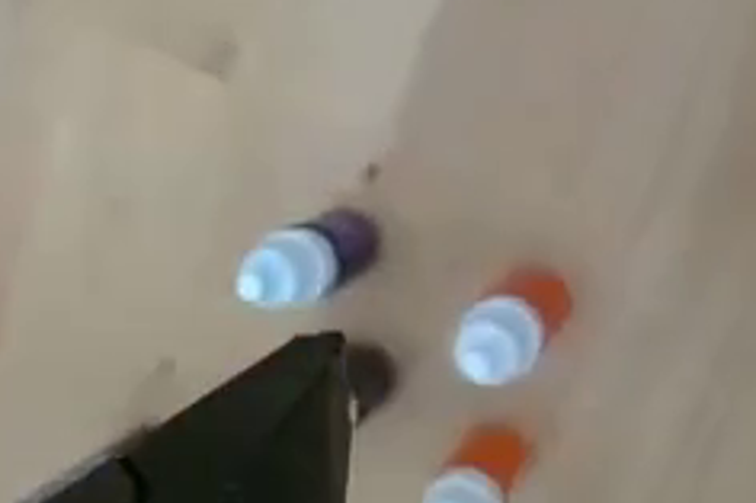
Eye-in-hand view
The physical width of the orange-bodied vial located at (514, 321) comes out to 1.8 cm.
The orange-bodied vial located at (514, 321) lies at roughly 22.8 cm from the camera.
